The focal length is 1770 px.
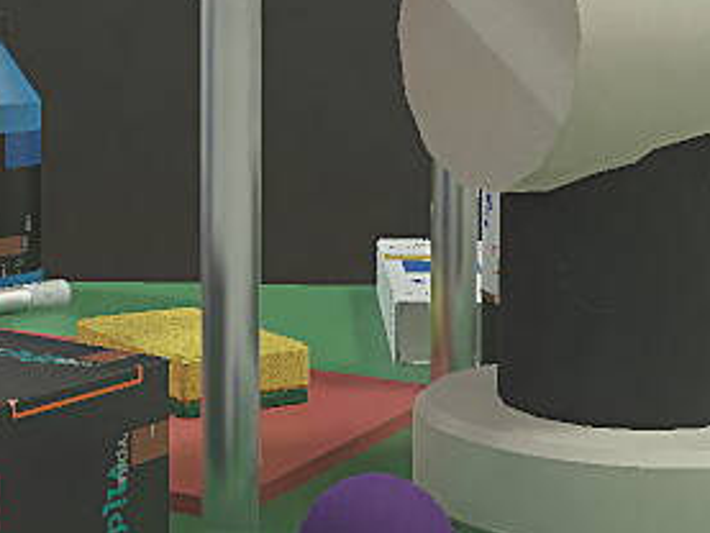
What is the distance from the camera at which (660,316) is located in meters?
0.574

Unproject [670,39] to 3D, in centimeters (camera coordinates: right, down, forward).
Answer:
(9.2, -6.7, 54.3)

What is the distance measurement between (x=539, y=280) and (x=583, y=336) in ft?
0.073

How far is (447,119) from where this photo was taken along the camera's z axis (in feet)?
1.943

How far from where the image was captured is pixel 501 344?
613mm

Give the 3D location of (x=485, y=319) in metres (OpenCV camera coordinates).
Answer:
(0.054, 0.022, 0.770)

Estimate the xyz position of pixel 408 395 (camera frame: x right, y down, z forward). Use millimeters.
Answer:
(21, 52, 736)

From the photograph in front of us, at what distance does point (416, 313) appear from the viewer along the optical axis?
822mm

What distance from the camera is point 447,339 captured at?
741mm

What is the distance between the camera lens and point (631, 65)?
53.9 cm

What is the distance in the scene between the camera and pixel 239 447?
1.874 ft

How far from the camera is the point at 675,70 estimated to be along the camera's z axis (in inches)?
21.56

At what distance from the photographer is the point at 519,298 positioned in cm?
59.4
